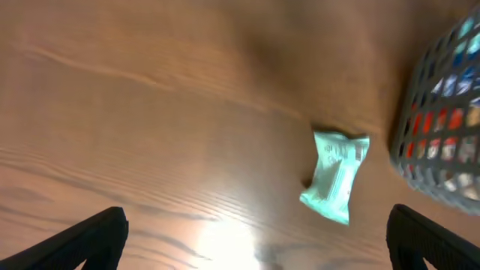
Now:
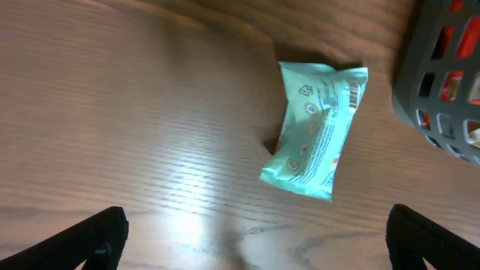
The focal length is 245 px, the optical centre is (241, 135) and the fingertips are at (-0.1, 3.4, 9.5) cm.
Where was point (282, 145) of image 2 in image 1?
[313, 182]
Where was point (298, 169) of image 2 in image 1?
[324, 196]
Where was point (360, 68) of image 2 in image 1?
[364, 139]
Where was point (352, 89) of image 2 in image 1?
[357, 149]
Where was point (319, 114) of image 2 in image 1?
[336, 163]
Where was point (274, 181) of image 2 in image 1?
[308, 203]
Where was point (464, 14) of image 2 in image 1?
[422, 110]
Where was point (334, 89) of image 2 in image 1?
[345, 148]
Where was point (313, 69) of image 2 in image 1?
[334, 137]
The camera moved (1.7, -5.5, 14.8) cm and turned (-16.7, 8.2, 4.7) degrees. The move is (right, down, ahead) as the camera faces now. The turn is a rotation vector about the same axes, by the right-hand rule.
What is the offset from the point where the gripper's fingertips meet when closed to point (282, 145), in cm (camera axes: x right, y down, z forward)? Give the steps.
In image 1: (313, 182)
Lens distortion: small
Corrected for the turn = (313, 182) rotated by (16.7, -8.2, -4.7) degrees = (276, 105)
Parallax in y = 105 - 145 = -40 px
Pixels from centre = 105 - 135 = -30 px
Depth = (focal length * move down - pixels from centre * move ahead) / parallax = (245 * (-5.5) - (-30) * 14.8) / (-40) = (-1347.5 - (-444)) / (-40) = -903.5 / (-40) = 22.6 cm
Right of the camera = (x - centre x) * depth / focal length = (282 - 241) * 22.6 / 245 = 3.8 cm
Down from the camera = (y - centre y) * depth / focal length = (145 - 135) * 22.6 / 245 = 0.9 cm
Offset = (right, down, depth) - fingertips = (3.8, 0.9, 22.6) - (-0.1, 3.4, 9.5) = (3.9, -2.5, 13.1) cm
Would the fingertips close on that exact spot? no
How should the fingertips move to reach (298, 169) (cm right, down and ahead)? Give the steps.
In image 1: (324, 196)
Lens distortion: small
Corrected for the turn = (324, 196) rotated by (16.7, -8.2, -4.7) degrees = (286, 117)
Parallax in y = 117 - 169 = -52 px
Pixels from centre = 117 - 135 = -18 px
Depth = (focal length * move down - pixels from centre * move ahead) / parallax = (245 * (-5.5) - (-18) * 14.8) / (-52) = (-1347.5 - (-266.4)) / (-52) = -1081.1 / (-52) = 20.8 cm
Right of the camera = (x - centre x) * depth / focal length = (298 - 241) * 20.8 / 245 = 4.8 cm
Down from the camera = (y - centre y) * depth / focal length = (169 - 135) * 20.8 / 245 = 2.9 cm
Offset = (right, down, depth) - fingertips = (4.8, 2.9, 20.8) - (-0.1, 3.4, 9.5) = (4.9, -0.5, 11.3) cm
Would the fingertips close on that exact spot? no
